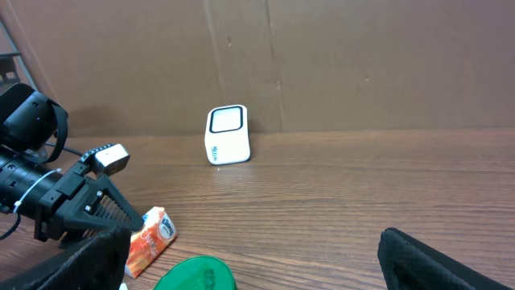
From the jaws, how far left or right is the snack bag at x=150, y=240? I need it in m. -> 0.135 m to the left
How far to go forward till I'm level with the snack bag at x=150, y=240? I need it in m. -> about 0.178 m
